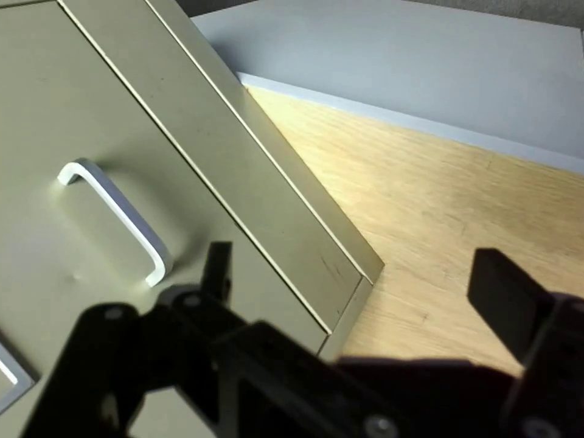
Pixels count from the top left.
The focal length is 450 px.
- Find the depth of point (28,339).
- That's 22.9 cm.
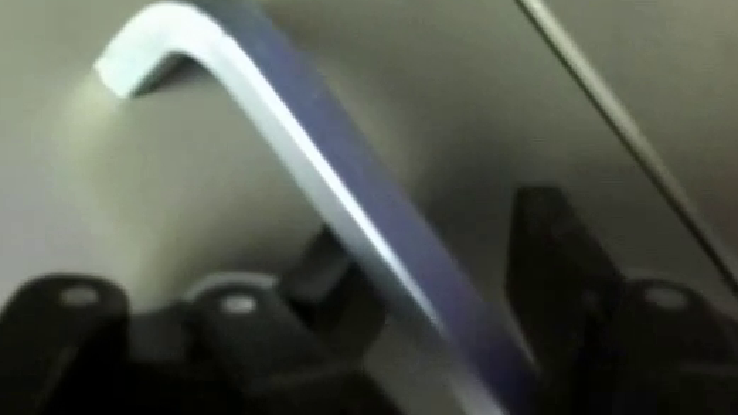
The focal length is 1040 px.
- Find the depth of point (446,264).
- That's 14.2 cm.
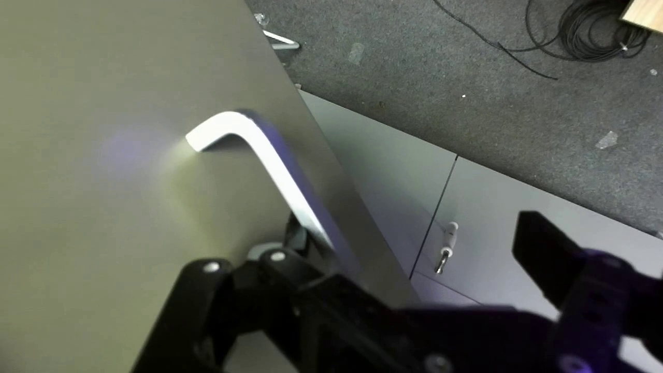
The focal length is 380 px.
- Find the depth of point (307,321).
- That's 9.5 cm.
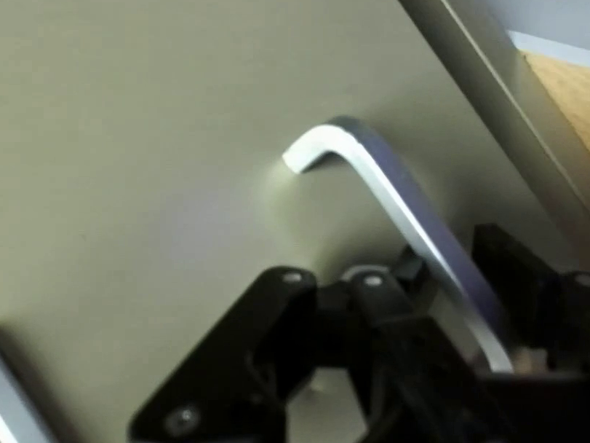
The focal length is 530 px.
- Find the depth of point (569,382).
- That's 8.9 cm.
